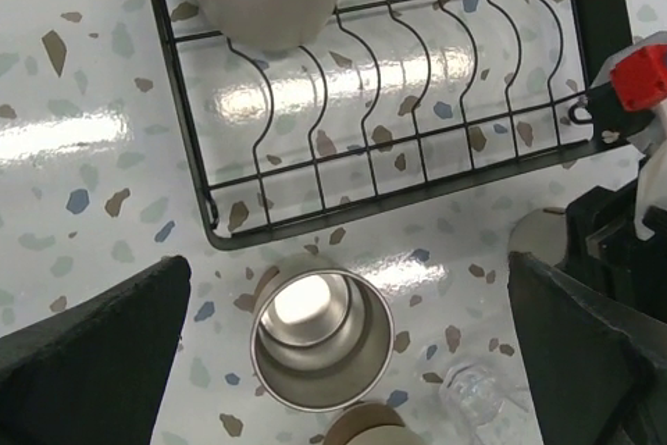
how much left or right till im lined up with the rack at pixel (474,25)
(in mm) 79 mm right.
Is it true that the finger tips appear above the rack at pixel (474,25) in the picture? No.
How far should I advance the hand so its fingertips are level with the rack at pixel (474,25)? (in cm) 26.0 cm.
